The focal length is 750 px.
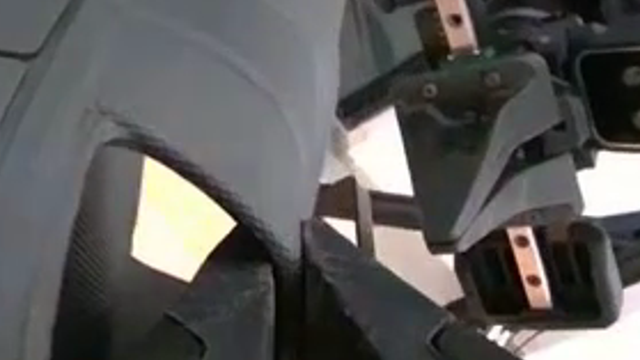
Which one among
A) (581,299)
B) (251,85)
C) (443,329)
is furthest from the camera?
(581,299)

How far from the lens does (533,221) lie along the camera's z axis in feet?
1.050

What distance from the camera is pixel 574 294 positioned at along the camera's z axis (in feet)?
1.164

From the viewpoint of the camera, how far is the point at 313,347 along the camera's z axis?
0.244 ft

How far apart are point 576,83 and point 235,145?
0.263 metres

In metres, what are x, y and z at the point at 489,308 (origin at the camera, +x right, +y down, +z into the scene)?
(0.077, 0.059, 0.372)

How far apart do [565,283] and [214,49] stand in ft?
0.938

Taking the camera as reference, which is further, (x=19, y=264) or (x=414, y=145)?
(x=414, y=145)

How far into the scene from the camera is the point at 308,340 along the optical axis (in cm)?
7.6

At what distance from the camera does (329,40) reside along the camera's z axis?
12.5cm

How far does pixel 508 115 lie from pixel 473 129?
1.4cm

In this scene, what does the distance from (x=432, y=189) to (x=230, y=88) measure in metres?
0.187

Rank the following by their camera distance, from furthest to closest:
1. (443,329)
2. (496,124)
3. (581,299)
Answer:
(581,299), (496,124), (443,329)

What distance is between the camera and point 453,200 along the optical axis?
0.897 feet

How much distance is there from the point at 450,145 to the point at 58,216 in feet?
0.728

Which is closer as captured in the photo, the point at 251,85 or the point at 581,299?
the point at 251,85

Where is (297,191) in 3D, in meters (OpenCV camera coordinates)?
(-0.003, 0.001, 0.101)

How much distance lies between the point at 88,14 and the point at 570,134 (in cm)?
26.3

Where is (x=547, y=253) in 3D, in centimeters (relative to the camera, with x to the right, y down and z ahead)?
(9.8, 3.1, 35.3)

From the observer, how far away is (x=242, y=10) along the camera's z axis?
11.0 cm

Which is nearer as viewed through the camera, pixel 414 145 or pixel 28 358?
pixel 28 358

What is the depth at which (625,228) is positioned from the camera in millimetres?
639

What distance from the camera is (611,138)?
336 mm
